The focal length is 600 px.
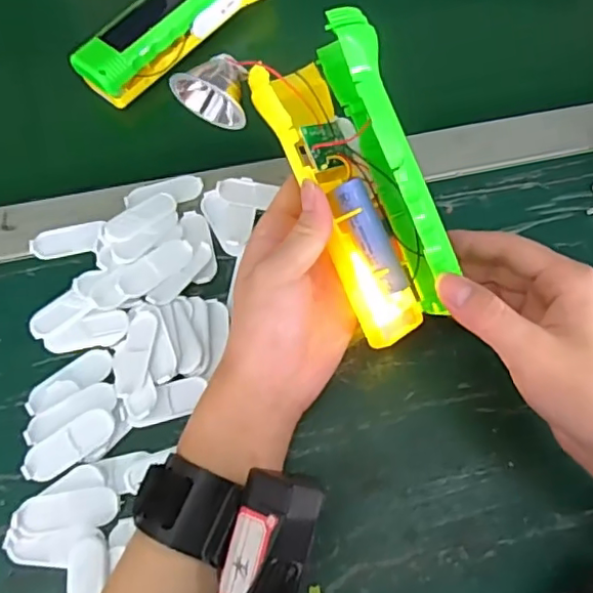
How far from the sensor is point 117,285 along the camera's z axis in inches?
14.58

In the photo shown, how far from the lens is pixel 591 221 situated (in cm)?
39.4

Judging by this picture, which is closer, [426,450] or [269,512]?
[269,512]

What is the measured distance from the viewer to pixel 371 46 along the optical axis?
304 millimetres

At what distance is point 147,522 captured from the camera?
291mm

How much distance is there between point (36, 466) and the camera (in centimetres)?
34.3

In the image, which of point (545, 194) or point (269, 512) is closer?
point (269, 512)

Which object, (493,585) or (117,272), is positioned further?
(117,272)

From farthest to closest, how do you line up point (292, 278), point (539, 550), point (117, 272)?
1. point (117, 272)
2. point (539, 550)
3. point (292, 278)

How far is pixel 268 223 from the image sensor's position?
1.059 feet

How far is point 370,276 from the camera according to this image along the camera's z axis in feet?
1.054

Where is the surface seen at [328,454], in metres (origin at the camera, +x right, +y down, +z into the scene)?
(0.019, 0.089, 0.347)

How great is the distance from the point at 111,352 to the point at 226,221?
10.7cm

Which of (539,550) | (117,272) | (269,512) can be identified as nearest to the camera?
(269,512)

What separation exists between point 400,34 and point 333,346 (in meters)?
0.911

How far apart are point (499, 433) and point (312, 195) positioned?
17.7 cm

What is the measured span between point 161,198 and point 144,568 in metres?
0.220

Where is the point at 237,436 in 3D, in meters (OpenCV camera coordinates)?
(-0.027, 0.066, 0.296)

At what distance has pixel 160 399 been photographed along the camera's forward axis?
0.354 metres

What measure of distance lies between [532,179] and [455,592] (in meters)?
0.268

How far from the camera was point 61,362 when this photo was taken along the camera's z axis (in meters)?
0.370

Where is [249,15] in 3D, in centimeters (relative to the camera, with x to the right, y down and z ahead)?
(-3.9, -23.6, 49.0)

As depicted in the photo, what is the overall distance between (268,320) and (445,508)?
0.494 feet
